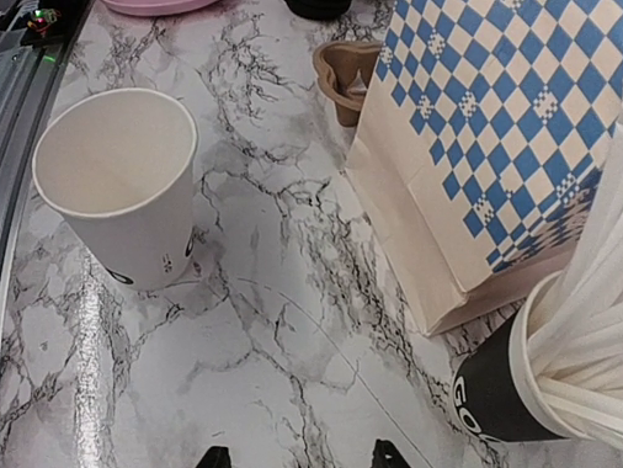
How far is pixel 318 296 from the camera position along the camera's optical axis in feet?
0.939

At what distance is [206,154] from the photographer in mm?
340

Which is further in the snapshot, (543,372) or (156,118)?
(156,118)

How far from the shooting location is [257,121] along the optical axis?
36.8 cm

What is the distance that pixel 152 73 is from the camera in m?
0.391

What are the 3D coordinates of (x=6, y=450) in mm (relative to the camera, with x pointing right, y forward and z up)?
(-192, 195, -135)

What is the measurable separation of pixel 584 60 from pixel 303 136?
26.4cm

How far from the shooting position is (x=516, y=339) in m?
0.173

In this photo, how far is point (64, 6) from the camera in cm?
43.4

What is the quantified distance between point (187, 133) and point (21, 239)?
0.590 feet

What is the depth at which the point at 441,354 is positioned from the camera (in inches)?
10.82

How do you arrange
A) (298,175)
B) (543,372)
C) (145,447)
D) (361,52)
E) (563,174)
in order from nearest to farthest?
(563,174) < (543,372) < (145,447) < (298,175) < (361,52)

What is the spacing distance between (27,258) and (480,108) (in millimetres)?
312

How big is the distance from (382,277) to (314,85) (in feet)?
0.697

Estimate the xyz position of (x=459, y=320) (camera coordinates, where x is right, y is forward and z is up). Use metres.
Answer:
(0.098, 0.265, -0.057)

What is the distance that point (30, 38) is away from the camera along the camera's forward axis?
400 mm

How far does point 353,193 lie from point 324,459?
0.200 metres

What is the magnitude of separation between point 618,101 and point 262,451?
24.5cm

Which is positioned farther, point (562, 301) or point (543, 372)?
point (543, 372)

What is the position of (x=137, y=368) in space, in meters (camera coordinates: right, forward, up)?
(-0.109, 0.241, -0.084)

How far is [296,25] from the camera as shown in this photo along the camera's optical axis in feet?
1.530

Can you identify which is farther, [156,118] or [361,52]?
[361,52]

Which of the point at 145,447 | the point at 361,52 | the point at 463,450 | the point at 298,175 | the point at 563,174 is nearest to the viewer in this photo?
the point at 563,174
